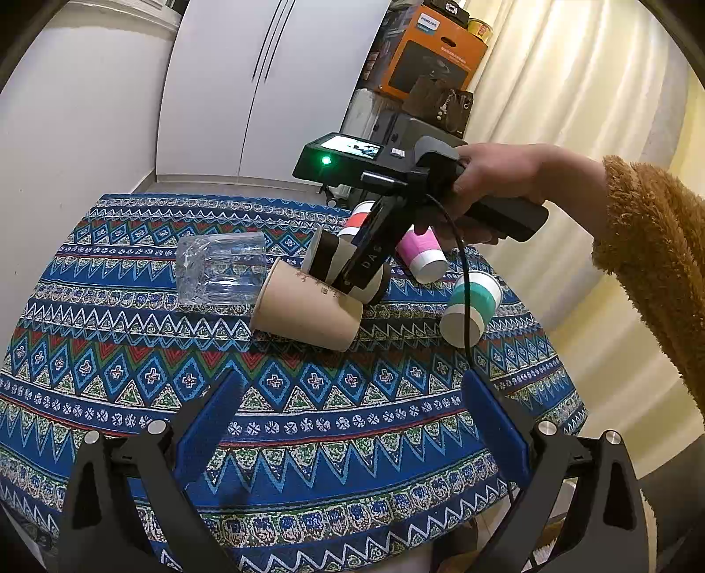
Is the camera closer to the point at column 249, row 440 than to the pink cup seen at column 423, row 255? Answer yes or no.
yes

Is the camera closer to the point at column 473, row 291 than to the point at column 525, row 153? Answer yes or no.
no

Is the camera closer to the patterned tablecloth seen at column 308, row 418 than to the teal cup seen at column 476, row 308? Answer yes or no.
yes

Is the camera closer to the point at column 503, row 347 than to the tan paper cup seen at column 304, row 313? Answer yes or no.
no

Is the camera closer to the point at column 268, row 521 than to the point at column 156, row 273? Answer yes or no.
yes

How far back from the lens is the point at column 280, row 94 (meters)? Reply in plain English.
The camera is 1.048 meters from the point at column 280, row 94.

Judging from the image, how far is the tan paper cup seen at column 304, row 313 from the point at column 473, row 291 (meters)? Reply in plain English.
Estimated: 0.210 meters.

